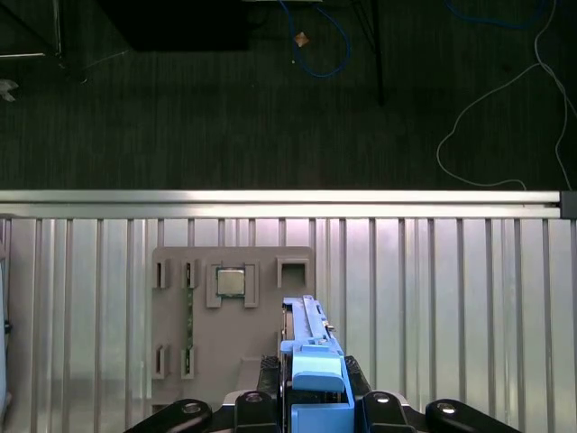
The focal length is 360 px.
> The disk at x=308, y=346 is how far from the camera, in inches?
5.6
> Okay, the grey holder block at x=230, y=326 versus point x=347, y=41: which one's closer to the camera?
grey holder block at x=230, y=326
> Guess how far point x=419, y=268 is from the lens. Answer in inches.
18.7
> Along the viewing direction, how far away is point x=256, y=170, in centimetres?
127.9
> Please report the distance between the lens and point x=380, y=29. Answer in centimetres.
132.4
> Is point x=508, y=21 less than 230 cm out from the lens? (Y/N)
Y
